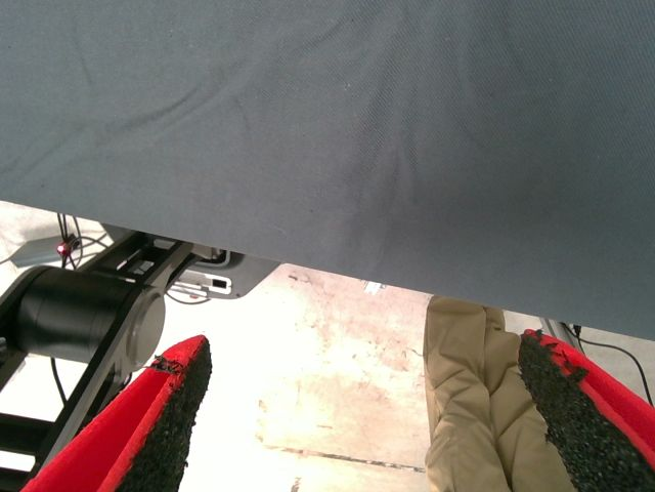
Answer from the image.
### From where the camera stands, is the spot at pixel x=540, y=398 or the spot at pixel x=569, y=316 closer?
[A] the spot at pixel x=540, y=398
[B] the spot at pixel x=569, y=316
[A] the spot at pixel x=540, y=398

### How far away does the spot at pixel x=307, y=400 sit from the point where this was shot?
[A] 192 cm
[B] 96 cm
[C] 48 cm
[A] 192 cm

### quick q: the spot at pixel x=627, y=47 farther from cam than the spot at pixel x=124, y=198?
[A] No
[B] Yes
[A] No

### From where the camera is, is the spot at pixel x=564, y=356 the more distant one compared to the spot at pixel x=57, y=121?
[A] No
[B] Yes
[A] No

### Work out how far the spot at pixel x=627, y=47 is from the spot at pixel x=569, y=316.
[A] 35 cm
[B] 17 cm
[B] 17 cm

